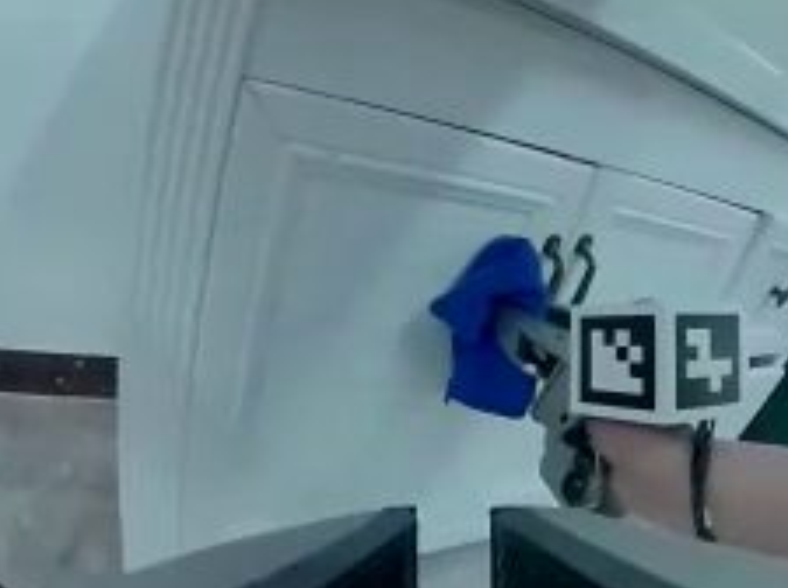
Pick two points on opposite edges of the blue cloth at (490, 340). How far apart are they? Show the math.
Physical size: about 14.0 cm
Endpoints: (490, 243), (490, 411)
Size in the image = 411 - 243 = 168 px
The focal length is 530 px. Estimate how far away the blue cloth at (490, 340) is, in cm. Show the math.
Distance from the camera = focal length * physical size / size in the image = 530 * 14.0 / 168 = 44.2 cm
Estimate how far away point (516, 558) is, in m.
0.097
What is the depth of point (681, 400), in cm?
25.7
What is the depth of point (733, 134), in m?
0.498
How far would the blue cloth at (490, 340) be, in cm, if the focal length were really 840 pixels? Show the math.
Distance from the camera = focal length * physical size / size in the image = 840 * 14.0 / 168 = 70.0 cm
